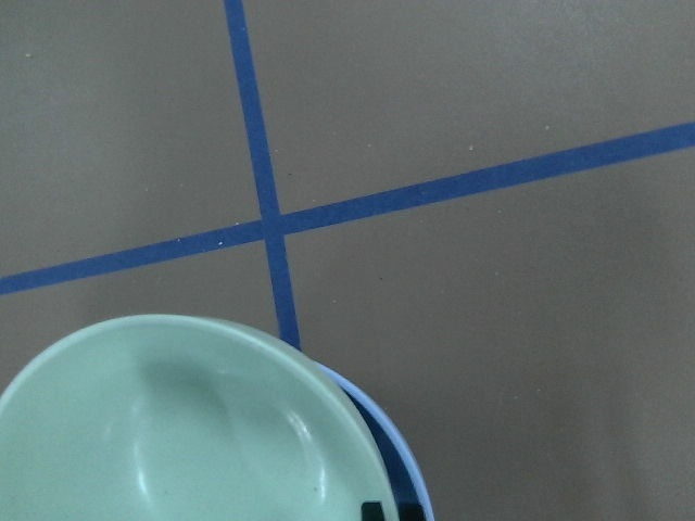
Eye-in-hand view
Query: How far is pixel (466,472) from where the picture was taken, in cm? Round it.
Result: About 22 cm from the camera.
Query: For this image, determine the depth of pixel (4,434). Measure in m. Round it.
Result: 0.18 m, roughly.
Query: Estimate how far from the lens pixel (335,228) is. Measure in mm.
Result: It's 237 mm away.
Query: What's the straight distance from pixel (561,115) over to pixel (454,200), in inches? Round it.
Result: roughly 2 in
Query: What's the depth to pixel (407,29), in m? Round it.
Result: Pixel (407,29) sits about 0.23 m away.
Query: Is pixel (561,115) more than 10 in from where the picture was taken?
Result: No
